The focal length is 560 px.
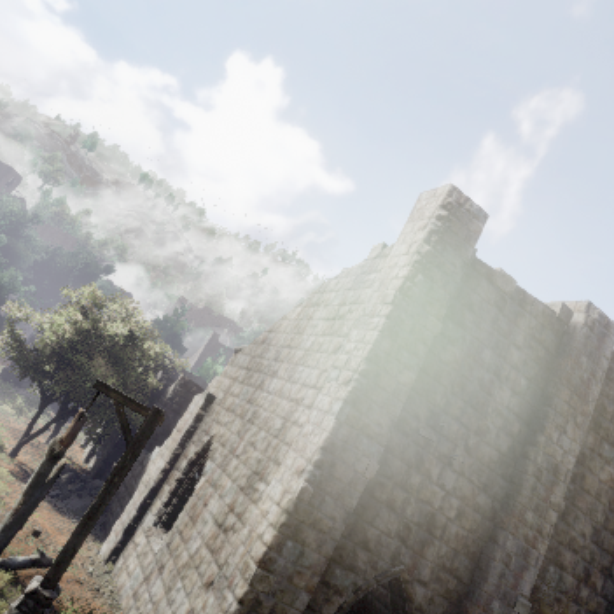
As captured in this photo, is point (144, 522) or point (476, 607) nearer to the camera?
point (476, 607)

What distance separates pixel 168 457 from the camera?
19.7 metres

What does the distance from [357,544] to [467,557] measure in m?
2.83

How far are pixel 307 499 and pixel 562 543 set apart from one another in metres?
7.18

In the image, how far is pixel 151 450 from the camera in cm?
2466

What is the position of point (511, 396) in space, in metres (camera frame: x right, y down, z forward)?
(5.02, 2.08, 13.82)

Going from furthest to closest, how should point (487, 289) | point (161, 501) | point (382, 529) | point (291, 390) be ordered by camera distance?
point (161, 501) > point (291, 390) > point (487, 289) > point (382, 529)

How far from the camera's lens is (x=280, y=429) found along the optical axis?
14.4 meters

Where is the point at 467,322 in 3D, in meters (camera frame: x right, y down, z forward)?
(3.90, 0.31, 13.43)

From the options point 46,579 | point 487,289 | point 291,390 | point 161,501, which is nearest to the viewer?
point 46,579

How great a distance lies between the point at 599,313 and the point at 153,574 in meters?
13.6

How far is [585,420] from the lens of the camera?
14148mm

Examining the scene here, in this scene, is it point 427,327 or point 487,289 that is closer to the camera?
point 427,327

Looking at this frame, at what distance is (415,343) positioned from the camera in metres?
12.4

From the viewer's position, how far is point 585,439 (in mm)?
14657

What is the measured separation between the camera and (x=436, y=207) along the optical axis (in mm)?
12875

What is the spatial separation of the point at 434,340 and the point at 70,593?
11076 millimetres

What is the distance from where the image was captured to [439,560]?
12969mm

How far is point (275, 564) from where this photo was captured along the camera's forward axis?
11.2 metres

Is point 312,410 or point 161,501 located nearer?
point 312,410

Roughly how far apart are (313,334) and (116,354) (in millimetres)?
12840

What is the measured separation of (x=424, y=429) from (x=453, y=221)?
4.79 metres

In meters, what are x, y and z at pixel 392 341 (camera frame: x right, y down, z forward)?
(1.89, 0.68, 12.20)
